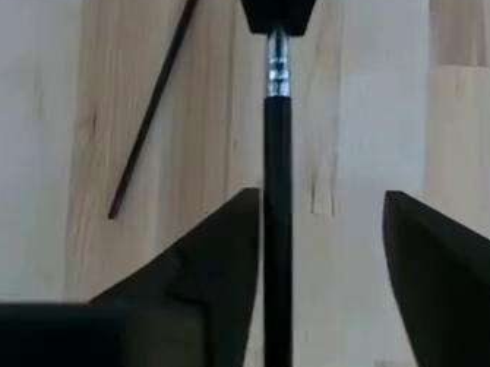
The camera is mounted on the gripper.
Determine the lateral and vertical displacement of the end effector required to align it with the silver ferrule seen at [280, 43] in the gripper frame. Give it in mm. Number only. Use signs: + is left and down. 10, -36
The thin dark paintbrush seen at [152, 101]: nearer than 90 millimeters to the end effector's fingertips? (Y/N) N
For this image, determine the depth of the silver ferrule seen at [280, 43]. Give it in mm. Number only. 107
